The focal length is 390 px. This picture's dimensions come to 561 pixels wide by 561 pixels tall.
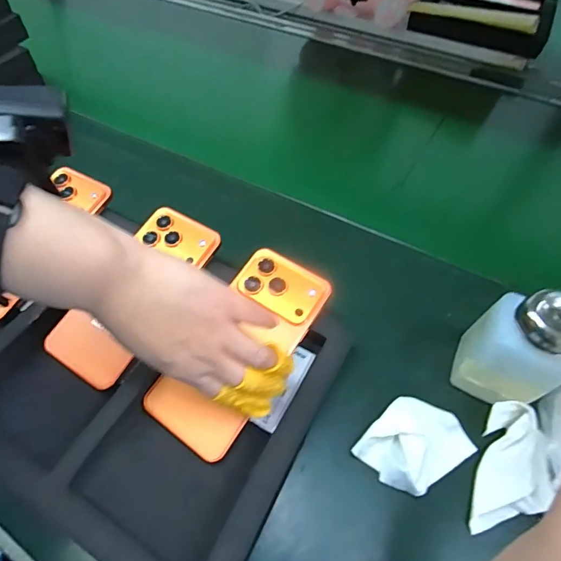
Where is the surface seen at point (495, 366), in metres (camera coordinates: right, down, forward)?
(0.149, 0.060, 0.289)

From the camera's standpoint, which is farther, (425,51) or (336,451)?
(425,51)

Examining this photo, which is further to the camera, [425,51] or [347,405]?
[425,51]

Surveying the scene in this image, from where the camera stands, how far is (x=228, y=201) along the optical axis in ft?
1.53

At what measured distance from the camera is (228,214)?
46.7 cm

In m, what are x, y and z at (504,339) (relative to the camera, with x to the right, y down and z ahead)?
(0.149, 0.039, 0.276)

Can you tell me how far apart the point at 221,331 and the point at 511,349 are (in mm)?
192

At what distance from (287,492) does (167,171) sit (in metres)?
0.37

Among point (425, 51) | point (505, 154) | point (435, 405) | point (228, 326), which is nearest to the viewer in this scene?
point (228, 326)

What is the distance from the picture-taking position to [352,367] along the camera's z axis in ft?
1.12

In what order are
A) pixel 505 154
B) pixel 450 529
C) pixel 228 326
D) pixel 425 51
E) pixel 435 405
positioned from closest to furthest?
pixel 228 326 → pixel 450 529 → pixel 435 405 → pixel 425 51 → pixel 505 154

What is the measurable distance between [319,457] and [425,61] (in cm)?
68.7

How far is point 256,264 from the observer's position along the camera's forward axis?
0.34 m

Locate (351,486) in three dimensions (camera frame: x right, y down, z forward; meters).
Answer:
(0.049, 0.146, 0.291)

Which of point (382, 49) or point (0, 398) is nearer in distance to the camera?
point (0, 398)

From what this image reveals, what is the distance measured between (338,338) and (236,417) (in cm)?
10.0

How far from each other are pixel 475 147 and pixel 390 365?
3.760ft

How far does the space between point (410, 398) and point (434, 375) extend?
0.03 meters

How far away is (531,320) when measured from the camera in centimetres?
26.6

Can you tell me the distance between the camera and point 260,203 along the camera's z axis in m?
0.46

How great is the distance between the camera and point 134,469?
280 millimetres

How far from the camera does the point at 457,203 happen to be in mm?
1323

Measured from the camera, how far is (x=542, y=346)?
0.26m
